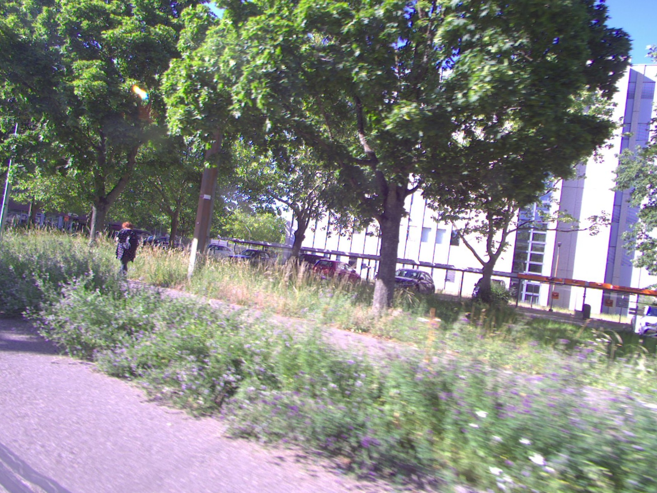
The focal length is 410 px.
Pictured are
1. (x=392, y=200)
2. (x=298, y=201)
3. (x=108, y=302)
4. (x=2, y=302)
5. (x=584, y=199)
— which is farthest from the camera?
(x=584, y=199)

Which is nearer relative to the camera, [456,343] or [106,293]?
[106,293]

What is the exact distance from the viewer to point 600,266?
4290 centimetres

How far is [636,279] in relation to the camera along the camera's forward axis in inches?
1698

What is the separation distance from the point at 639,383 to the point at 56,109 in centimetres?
1608

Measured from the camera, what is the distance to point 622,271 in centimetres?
4370

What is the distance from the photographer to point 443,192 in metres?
12.2

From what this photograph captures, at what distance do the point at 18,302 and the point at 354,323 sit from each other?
17.9ft

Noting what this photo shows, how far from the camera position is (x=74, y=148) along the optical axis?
14.0 m

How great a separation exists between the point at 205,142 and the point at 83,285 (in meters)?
3.96

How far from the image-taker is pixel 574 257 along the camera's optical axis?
43.8 m

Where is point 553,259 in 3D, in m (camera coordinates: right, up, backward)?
(24.80, -1.38, -44.42)

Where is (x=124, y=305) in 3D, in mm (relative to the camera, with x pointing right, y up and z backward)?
(-2755, -763, -5479)

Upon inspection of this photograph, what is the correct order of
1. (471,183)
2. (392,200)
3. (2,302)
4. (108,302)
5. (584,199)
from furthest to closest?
(584,199), (471,183), (392,200), (2,302), (108,302)

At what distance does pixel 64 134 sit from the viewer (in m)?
13.2

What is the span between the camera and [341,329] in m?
8.03

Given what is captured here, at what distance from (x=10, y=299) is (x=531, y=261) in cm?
5199

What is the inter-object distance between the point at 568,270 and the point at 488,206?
39745mm

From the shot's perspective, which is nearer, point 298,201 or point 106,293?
point 106,293

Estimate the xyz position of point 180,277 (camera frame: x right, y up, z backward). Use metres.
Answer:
(-4.10, -0.82, -11.21)

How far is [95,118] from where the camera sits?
10797 millimetres

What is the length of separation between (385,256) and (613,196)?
44.7 m

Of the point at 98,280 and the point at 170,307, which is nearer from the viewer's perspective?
the point at 170,307
